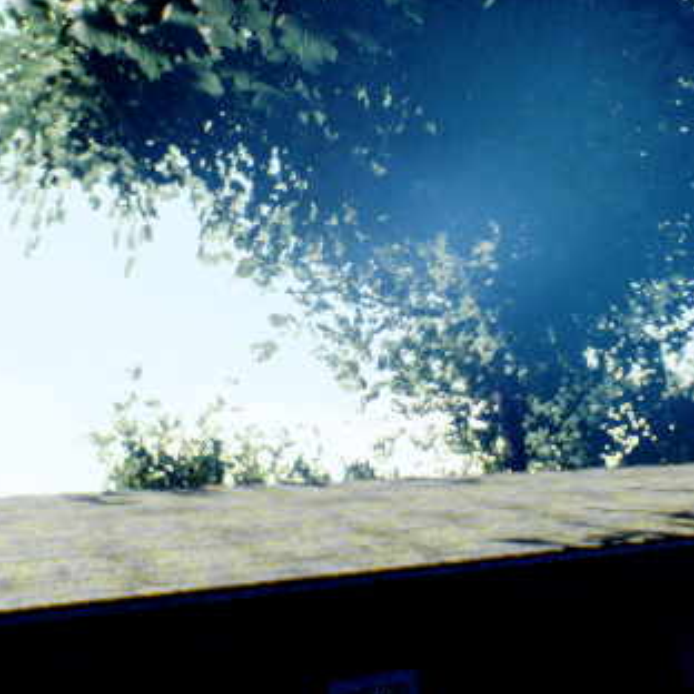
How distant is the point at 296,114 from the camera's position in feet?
25.2

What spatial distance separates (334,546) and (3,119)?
5908 millimetres

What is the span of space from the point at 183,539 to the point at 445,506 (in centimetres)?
430

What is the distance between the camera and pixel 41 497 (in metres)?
12.0

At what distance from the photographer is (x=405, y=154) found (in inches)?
353

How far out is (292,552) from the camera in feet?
25.8

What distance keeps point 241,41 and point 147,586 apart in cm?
595

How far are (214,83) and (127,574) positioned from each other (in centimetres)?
571

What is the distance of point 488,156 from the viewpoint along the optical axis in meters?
9.67

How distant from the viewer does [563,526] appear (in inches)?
374

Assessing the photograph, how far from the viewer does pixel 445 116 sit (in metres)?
8.15

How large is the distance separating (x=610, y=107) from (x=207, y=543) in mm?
11734

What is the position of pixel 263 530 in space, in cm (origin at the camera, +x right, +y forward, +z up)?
(-100, 914, -219)

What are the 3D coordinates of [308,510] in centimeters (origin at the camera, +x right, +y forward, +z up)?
(-54, 1074, -230)

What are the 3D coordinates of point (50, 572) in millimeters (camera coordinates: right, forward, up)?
(-2723, 6997, -2028)

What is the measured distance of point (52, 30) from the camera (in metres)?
9.15

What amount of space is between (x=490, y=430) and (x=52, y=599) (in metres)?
22.1

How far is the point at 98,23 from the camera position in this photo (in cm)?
726
